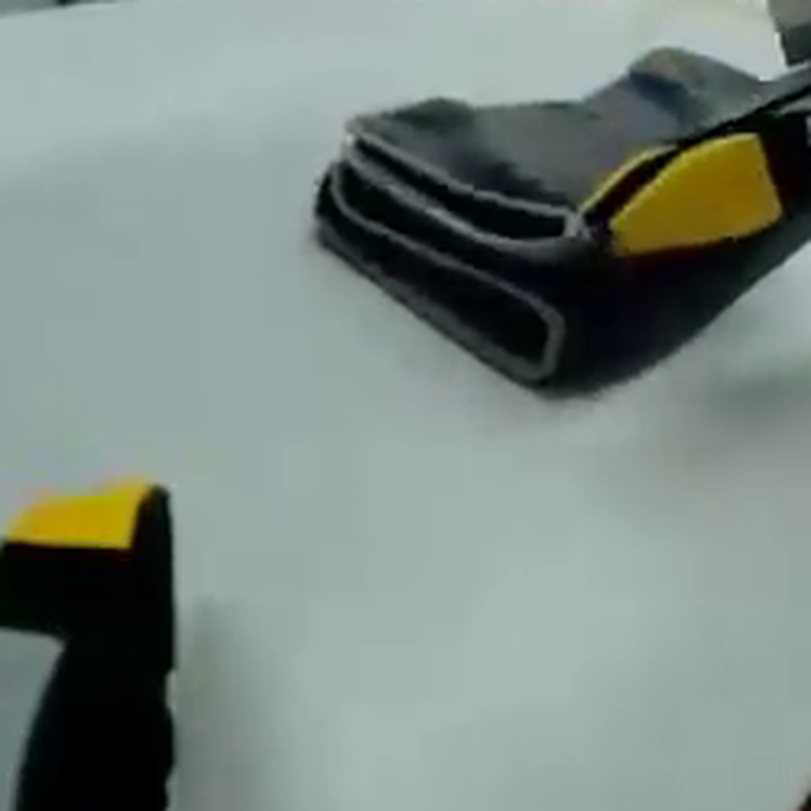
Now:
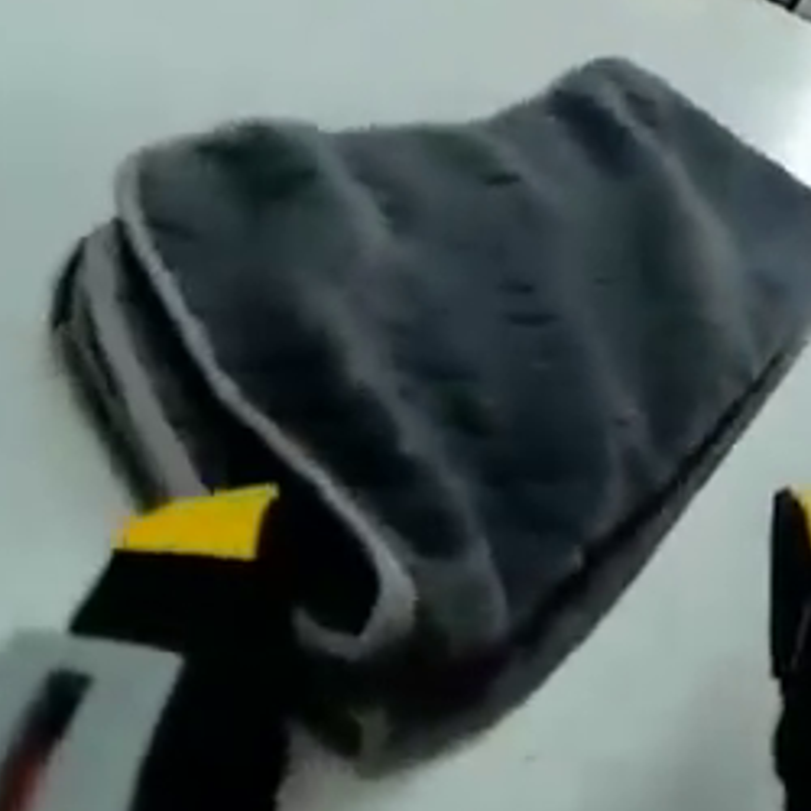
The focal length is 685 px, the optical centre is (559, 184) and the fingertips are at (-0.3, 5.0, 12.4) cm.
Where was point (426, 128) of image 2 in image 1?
[545, 103]
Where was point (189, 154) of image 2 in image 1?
[390, 117]
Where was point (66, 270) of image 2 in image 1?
[321, 187]
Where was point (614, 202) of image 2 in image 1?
[678, 128]
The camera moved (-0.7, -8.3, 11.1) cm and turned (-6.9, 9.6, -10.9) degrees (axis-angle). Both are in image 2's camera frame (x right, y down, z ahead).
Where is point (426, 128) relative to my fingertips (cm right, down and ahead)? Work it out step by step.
In image 1: (545, 103)
Lens distortion: small
Corrected for the turn = (545, 103) rotated by (6.9, -9.6, 10.9) degrees = (452, 4)
Shift in y = 4 - 128 = -124 px
Pixels from centre = 4 - 184 = -180 px
Depth = (focal length * move down - pixels from centre * move ahead) / shift = (685 * (-8.3) - (-180) * 11.1) / (-124) = (-5685.5 - (-1998)) / (-124) = -3687.5 / (-124) = 29.7 cm
Right of the camera = (x - centre x) * depth / focal length = (426 - 559) * 29.7 / 685 = -5.8 cm
Down from the camera = (y - centre y) * depth / focal length = (128 - 184) * 29.7 / 685 = -2.4 cm
Offset = (right, down, depth) - fingertips = (-5.8, -2.4, 29.7) - (-0.3, 5.0, 12.4) = (-5.5, -7.4, 17.3) cm
Between the fingers? no
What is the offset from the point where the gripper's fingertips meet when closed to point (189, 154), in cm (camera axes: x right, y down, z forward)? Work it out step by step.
In image 1: (390, 117)
Lens distortion: large, but it has little effect on this depth
Corrected for the turn = (390, 117) rotated by (6.9, -9.6, 10.9) degrees = (282, -19)
Shift in y = -19 - 154 = -173 px
Pixels from centre = -19 - 184 = -203 px
Depth = (focal length * move down - pixels from centre * move ahead) / shift = (685 * (-8.3) - (-203) * 11.1) / (-173) = (-5685.5 - (-2253.3)) / (-173) = -3432.2 / (-173) = 19.8 cm
Right of the camera: about -11.9 cm
Down from the camera: about -1.0 cm
Offset = (right, down, depth) - fingertips = (-11.9, -1.0, 19.8) - (-0.3, 5.0, 12.4) = (-11.6, -6.0, 7.4) cm
Between the fingers? no
